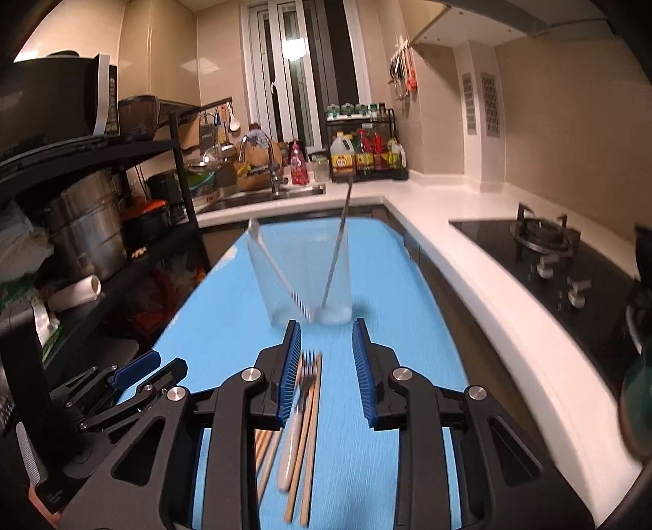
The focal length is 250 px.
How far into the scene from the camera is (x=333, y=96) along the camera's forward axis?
1.303 metres

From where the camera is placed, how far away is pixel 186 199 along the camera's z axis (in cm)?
90.1

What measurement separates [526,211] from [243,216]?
1011mm

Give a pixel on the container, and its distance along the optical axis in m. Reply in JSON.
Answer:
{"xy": [302, 277], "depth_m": 0.369}

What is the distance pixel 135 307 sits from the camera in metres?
0.682

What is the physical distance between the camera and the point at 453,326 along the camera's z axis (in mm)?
402

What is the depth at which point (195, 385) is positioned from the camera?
297mm

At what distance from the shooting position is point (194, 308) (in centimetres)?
47.7

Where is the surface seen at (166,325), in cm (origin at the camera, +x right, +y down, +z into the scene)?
(-59.7, 22.0, 78.3)

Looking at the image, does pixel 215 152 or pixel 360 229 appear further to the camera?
pixel 215 152

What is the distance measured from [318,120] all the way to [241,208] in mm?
803

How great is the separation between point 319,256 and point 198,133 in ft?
4.870

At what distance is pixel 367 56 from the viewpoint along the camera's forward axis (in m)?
1.107

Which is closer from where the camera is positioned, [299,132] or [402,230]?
[402,230]

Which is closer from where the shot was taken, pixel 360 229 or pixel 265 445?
pixel 265 445

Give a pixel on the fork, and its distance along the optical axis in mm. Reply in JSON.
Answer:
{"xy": [300, 408], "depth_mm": 256}

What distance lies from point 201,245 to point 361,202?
715mm

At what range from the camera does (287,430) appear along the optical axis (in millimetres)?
231

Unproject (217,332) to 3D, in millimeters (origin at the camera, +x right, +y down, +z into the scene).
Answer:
(-190, 115, 403)
